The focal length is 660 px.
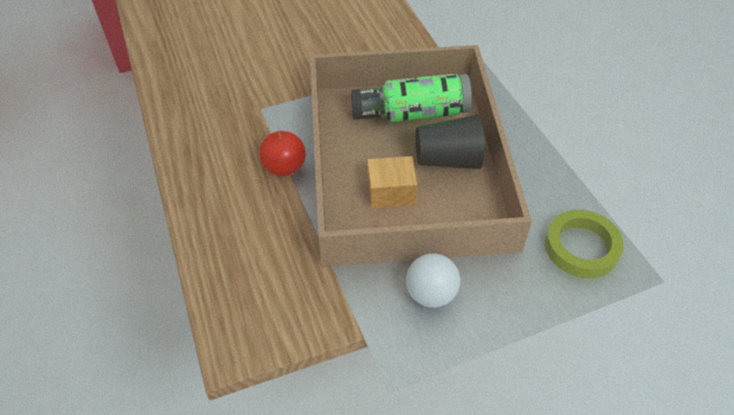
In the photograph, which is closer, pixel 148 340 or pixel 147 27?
pixel 147 27

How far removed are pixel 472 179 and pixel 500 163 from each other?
56mm

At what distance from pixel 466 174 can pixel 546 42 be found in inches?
55.21

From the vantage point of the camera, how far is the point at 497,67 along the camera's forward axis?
2216 millimetres

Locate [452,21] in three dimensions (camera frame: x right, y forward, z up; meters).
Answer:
(0.308, 2.381, 0.673)

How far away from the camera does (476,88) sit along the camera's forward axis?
3.853ft

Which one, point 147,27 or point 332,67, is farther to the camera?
point 147,27

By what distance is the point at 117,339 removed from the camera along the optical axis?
1.594m

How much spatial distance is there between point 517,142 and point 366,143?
25.8cm

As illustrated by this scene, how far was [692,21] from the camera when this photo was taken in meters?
2.369

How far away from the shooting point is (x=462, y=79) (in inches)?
42.01

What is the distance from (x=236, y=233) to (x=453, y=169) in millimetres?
364

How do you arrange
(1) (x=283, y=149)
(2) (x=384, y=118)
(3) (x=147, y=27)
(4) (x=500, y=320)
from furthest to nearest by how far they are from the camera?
(3) (x=147, y=27)
(2) (x=384, y=118)
(1) (x=283, y=149)
(4) (x=500, y=320)

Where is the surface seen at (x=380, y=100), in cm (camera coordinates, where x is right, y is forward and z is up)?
(2.3, 112.5, 18.2)

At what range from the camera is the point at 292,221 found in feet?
3.370

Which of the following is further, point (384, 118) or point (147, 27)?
point (147, 27)

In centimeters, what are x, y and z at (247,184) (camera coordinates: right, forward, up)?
(-19.4, 107.6, 3.7)

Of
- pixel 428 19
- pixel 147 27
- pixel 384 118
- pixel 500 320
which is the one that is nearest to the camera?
pixel 500 320

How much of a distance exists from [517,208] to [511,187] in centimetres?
3.8

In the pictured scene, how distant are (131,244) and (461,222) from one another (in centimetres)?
114.1

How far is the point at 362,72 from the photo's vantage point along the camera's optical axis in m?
1.192

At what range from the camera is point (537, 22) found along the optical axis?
237.1cm

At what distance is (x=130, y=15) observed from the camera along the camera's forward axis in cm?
137.1
